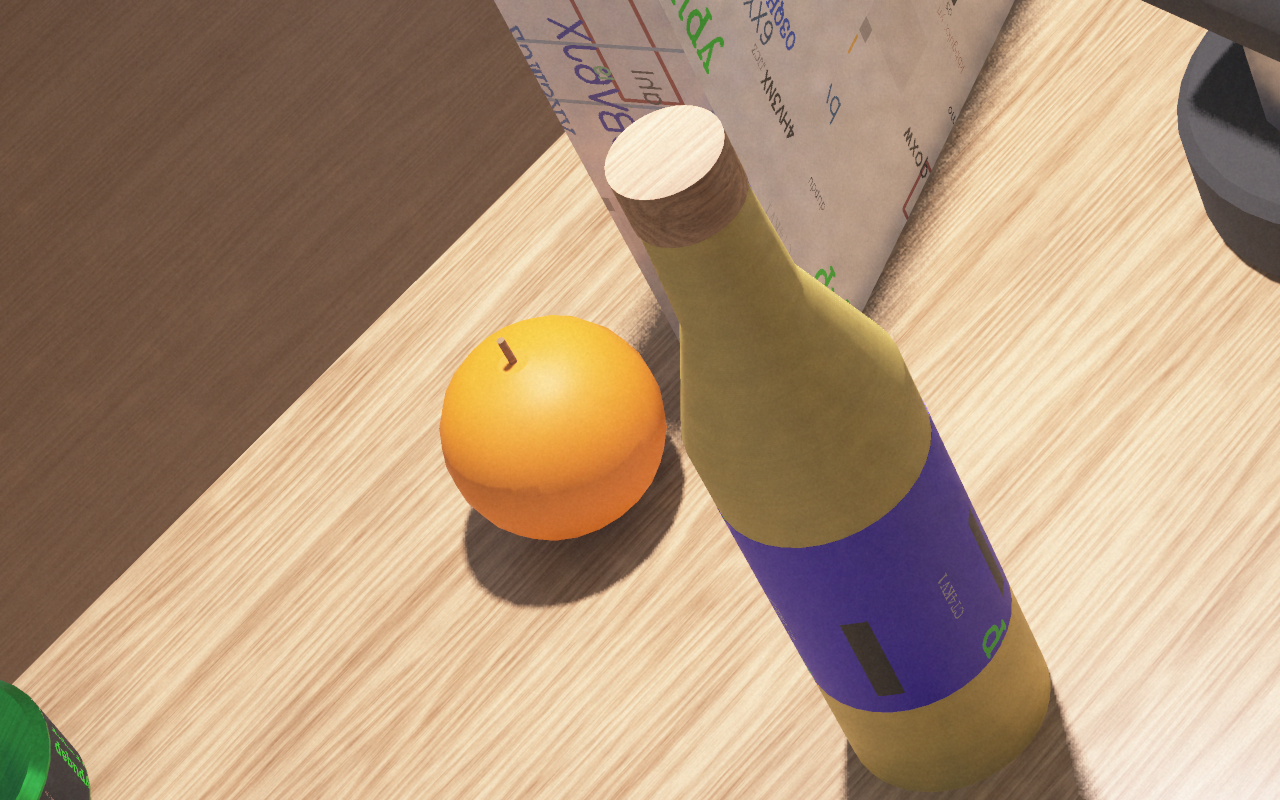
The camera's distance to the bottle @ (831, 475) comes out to 0.811 m.
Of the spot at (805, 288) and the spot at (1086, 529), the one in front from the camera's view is the spot at (805, 288).
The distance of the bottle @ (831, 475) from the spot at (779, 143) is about 0.195 m.
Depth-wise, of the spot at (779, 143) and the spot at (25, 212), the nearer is the spot at (779, 143).
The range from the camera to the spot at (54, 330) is 2.701 m.
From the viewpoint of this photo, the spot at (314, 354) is 2.567 m away.
